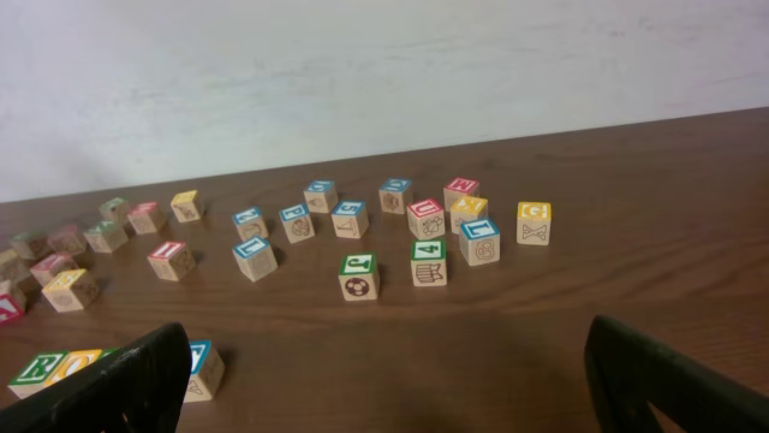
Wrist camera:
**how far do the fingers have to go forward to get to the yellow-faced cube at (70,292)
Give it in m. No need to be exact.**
0.25 m.

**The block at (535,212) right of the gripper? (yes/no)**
Yes.

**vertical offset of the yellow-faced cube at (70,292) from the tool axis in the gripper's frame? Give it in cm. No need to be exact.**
16 cm down.

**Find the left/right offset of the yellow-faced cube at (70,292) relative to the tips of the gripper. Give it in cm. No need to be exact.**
31 cm to the left.

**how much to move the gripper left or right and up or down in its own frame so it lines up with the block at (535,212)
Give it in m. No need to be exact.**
0.15 m to the right, 0.08 m down.

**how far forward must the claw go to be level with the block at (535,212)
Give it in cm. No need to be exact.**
27 cm.

